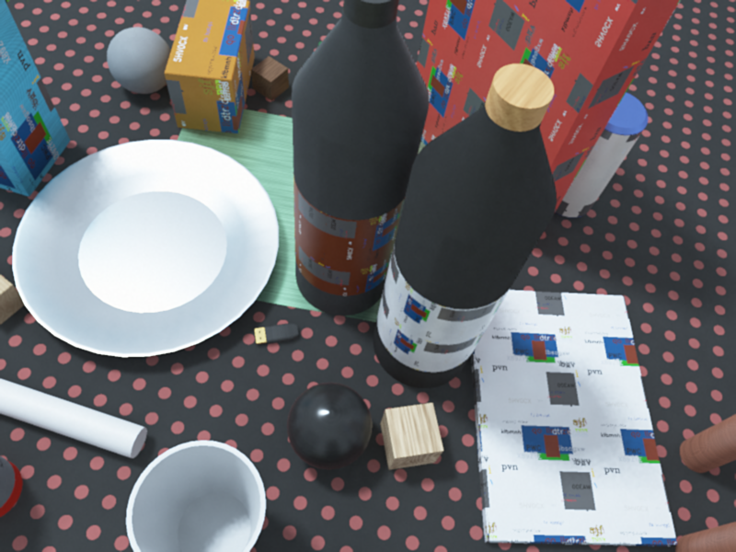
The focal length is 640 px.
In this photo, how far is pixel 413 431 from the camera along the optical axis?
49.8 cm

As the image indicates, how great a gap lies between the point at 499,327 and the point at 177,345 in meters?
0.284

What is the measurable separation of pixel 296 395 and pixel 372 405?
0.214 feet

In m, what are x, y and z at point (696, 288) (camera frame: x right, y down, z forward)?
(0.329, 0.012, 0.635)

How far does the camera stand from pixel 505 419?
538mm

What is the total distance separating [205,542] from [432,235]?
11.63 inches

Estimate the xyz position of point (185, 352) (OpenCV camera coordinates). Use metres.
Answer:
(-0.159, 0.067, 0.554)

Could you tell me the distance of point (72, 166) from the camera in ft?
2.010

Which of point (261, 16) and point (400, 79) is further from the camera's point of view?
point (261, 16)

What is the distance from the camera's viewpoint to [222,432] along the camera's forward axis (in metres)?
0.523

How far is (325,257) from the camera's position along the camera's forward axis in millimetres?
501

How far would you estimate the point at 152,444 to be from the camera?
0.513 m

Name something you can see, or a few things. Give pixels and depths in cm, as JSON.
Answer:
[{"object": "ball", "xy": [138, 60], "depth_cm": 64.4}, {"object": "block", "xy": [410, 436], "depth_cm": 49.6}, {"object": "bottle", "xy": [465, 231], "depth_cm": 35.2}]

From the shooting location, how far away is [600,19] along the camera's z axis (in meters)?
0.427

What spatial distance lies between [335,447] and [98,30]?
1.871 feet

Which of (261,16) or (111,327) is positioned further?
(261,16)

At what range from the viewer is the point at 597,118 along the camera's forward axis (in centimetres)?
51.2

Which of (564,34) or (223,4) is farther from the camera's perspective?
(223,4)
